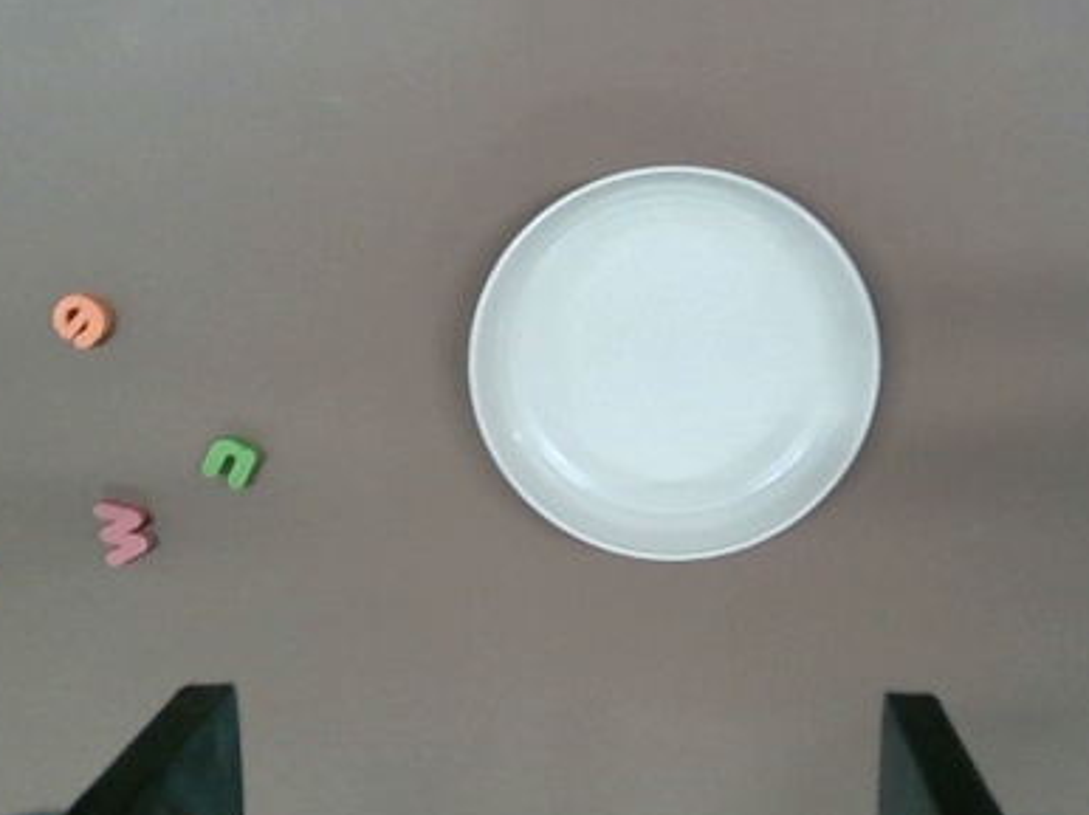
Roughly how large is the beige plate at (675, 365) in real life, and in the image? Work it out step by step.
Actual span: about 20.2 cm
Opposite edges: (466, 363), (881, 363)
Span in the image = 881 - 466 = 415 px
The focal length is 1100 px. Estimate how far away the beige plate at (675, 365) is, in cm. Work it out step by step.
Depth = focal length * actual span / span in the image = 1100 * 20.2 / 415 = 53.5 cm
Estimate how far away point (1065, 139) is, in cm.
52.7
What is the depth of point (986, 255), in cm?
54.0
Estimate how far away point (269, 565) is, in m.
0.582
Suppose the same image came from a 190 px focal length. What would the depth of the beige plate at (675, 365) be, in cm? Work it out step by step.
Depth = focal length * actual span / span in the image = 190 * 20.2 / 415 = 9.2 cm
